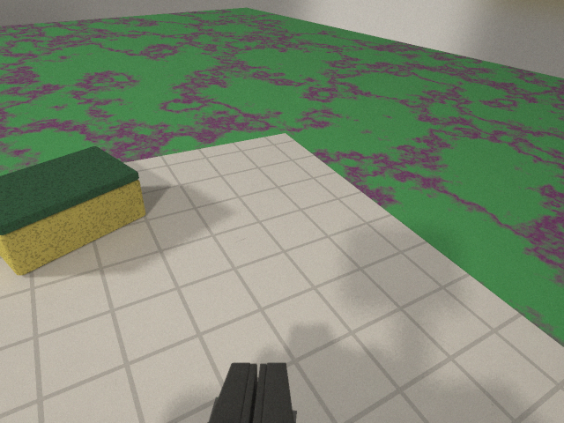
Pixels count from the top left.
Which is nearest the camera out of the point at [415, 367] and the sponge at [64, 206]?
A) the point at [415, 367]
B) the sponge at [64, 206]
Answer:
A)
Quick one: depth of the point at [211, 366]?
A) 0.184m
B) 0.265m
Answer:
A)
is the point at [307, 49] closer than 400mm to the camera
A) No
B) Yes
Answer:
A)
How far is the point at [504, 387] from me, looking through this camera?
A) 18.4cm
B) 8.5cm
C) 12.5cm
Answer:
A)
